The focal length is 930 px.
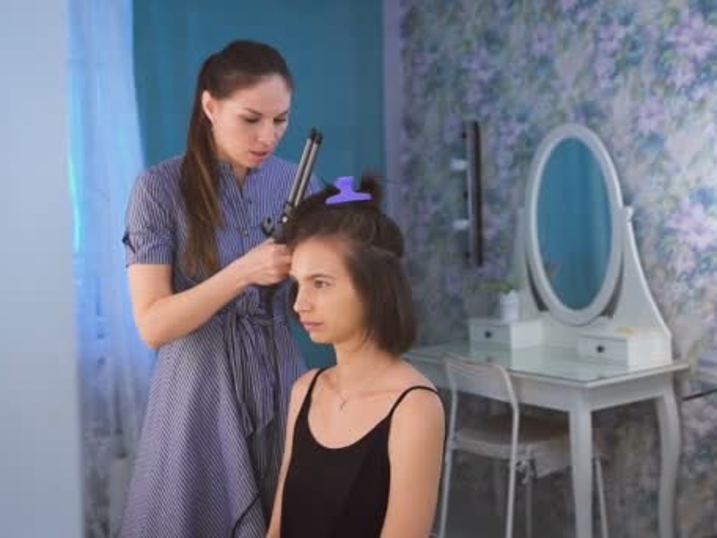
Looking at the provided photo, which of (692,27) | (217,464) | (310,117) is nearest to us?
(217,464)

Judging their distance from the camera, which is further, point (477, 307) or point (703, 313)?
point (477, 307)

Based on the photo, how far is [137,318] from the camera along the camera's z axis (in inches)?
51.4

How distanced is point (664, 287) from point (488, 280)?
2.53ft

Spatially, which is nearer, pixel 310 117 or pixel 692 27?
pixel 692 27

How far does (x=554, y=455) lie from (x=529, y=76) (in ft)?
4.28

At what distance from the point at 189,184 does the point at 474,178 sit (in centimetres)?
223

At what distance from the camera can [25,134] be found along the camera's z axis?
0.79 m

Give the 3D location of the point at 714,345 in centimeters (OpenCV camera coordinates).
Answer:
(105, 22, 274)

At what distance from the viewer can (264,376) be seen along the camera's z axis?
1.36 meters

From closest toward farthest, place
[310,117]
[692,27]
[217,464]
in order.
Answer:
[217,464], [692,27], [310,117]

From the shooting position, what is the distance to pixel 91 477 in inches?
115

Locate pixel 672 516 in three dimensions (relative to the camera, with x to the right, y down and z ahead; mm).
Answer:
(940, 742, 2798)

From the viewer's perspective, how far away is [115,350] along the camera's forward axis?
9.51 feet

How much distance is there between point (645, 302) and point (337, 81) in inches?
55.1

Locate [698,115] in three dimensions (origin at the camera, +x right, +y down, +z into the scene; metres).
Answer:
(0.99, -0.45, 2.73)

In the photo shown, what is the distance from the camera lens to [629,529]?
10.00 ft

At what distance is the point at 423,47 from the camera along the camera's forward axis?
3.67 metres

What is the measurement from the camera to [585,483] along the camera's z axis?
8.64 ft

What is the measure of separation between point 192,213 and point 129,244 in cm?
10

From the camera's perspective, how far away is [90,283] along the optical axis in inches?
113

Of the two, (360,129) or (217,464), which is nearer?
(217,464)

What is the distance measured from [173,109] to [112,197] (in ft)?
1.23
